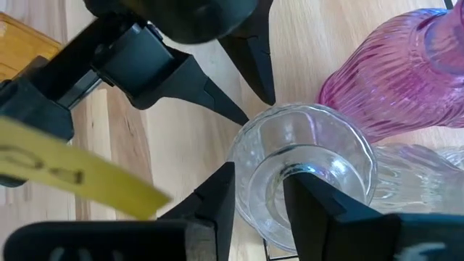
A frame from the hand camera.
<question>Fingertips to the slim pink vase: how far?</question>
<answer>81 millimeters.</answer>
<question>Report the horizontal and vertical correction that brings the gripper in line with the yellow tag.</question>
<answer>Left: 73 millimeters / up: 22 millimeters.</answer>
